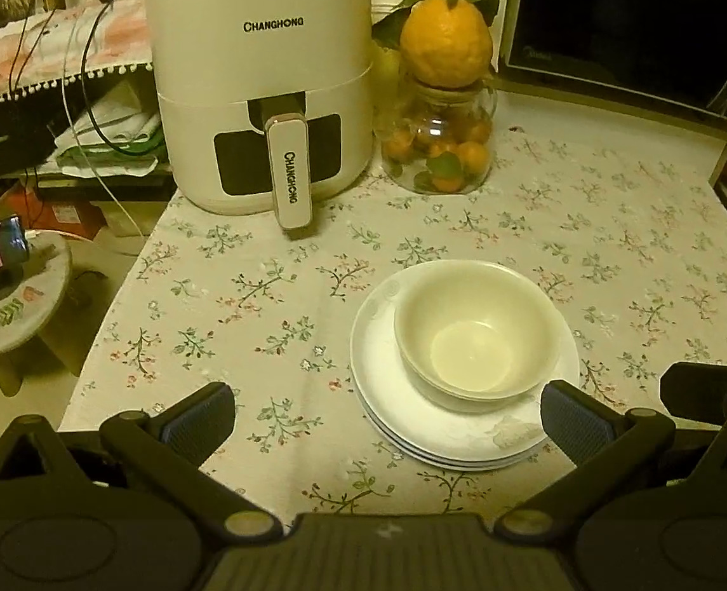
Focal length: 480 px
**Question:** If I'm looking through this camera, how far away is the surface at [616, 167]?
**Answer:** 62.6 centimeters

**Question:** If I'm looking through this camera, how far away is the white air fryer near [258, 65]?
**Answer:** 38.3 centimeters

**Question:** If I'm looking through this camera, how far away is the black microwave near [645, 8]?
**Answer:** 45.2 centimeters

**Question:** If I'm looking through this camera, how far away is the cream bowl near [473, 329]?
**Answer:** 36.1 centimeters

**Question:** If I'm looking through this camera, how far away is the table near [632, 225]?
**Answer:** 53.1 centimeters

